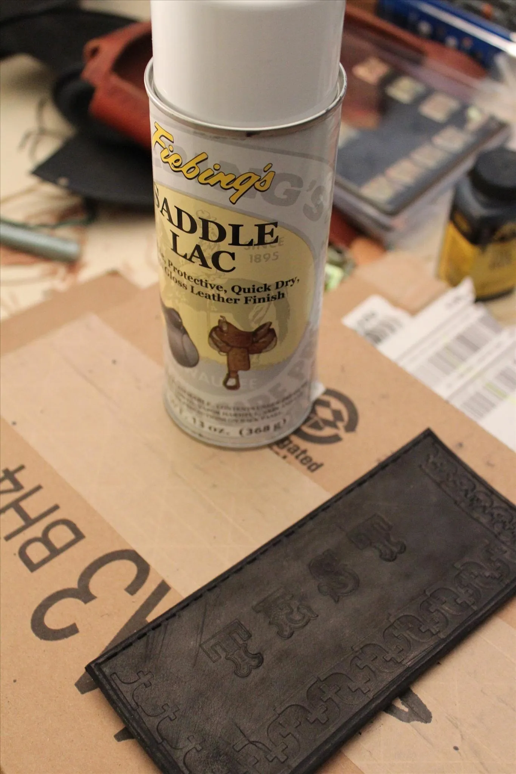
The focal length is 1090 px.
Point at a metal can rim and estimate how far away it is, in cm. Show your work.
Location: (247, 130)
Edges: (149, 99), (332, 111)
Size in pixels = sqrt((332 - 149)^2 + (111 - 99)^2) = 183 px
Physical size: about 6.4 cm
Depth = focal length * physical size / size in pixels = 1090 * 6.4 / 183 = 38.1 cm
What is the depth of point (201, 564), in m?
0.447
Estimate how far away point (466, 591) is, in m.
0.435
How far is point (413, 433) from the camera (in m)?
0.496
